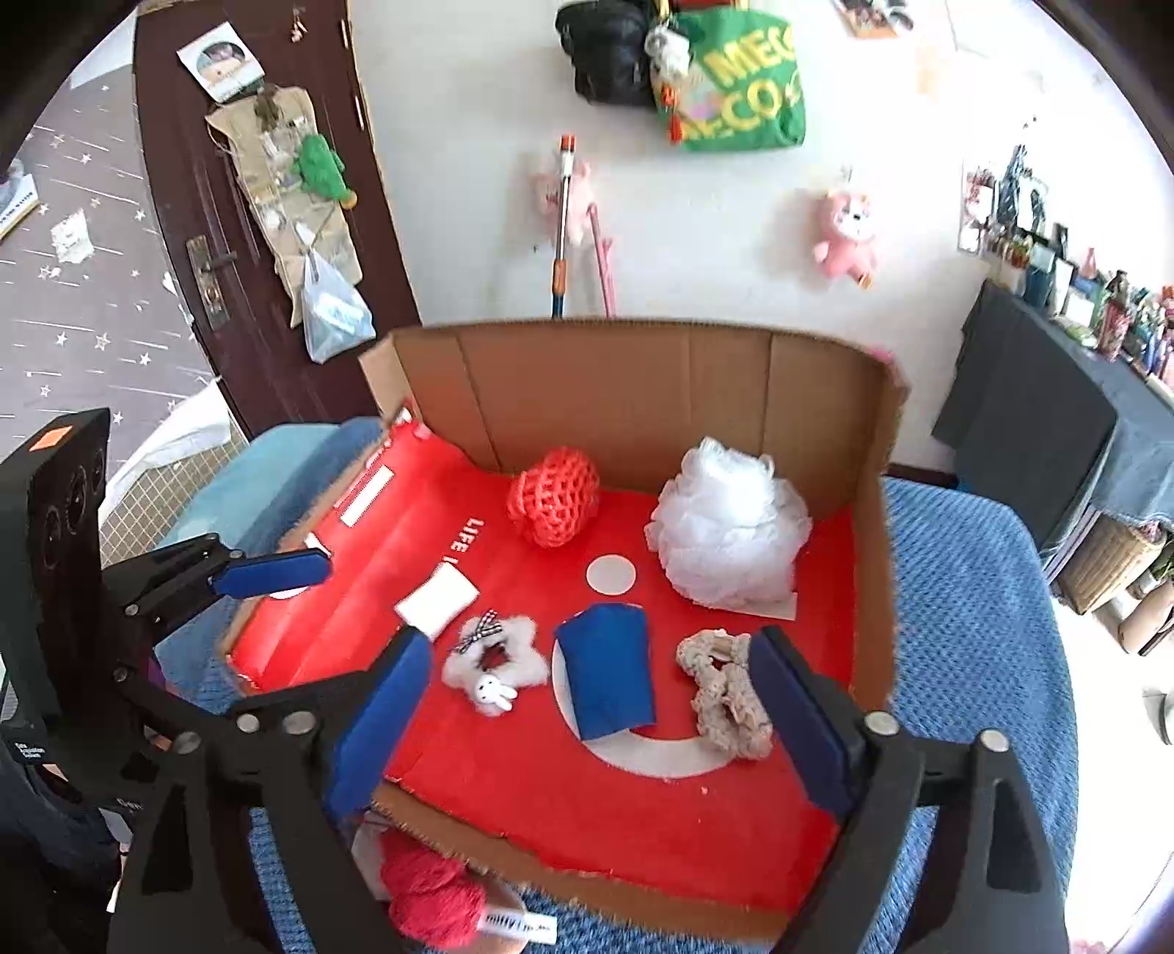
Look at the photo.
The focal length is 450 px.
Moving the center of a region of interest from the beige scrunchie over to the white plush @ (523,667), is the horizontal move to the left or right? Left
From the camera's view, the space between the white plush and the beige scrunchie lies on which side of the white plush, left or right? Right
